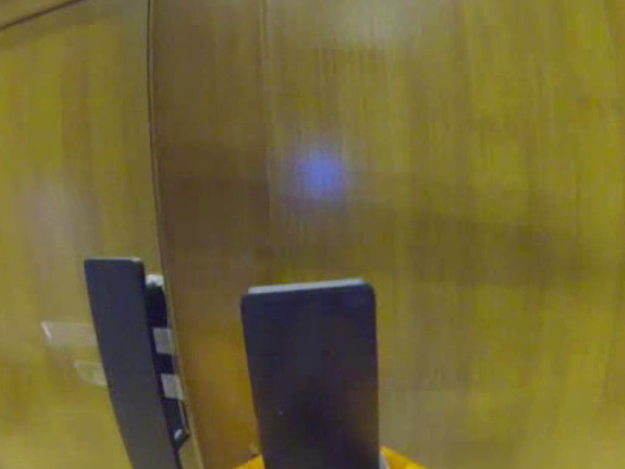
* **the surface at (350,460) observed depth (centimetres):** 11.3
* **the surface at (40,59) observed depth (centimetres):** 22.7
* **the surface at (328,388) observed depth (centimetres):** 11.2
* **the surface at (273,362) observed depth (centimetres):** 11.0
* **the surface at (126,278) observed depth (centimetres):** 19.4
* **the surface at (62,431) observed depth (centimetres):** 27.5
